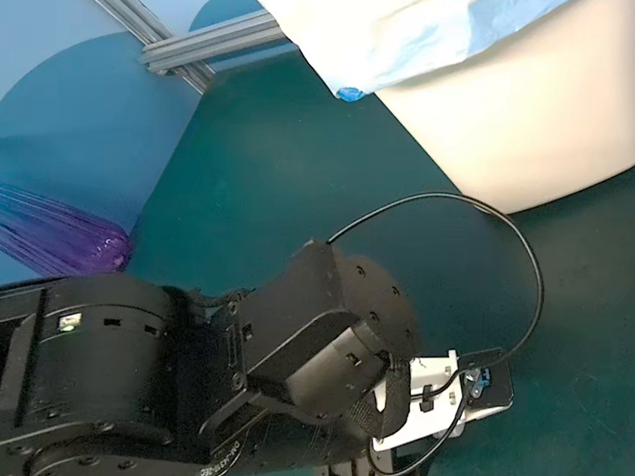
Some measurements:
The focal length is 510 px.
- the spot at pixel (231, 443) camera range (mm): 263
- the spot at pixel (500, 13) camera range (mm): 252
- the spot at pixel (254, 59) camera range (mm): 933
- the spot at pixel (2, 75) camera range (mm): 841
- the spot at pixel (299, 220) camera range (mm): 657
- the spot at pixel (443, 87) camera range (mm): 319
